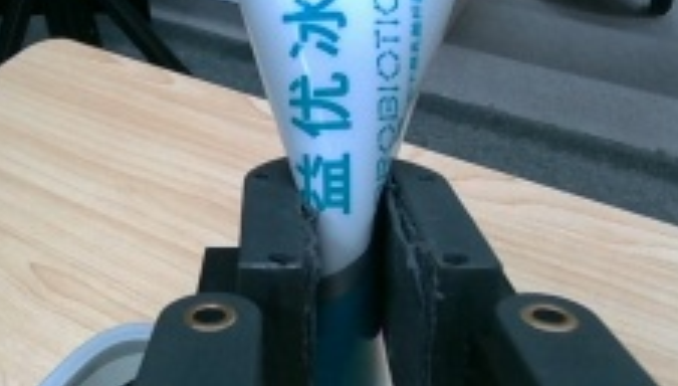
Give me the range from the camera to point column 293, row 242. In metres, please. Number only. 0.081
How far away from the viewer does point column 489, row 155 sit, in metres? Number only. 1.298
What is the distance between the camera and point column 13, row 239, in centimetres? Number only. 34.9
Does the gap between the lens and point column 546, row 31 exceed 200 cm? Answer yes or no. no
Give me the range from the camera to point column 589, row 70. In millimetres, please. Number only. 1500
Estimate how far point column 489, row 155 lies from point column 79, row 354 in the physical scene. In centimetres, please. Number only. 118.5
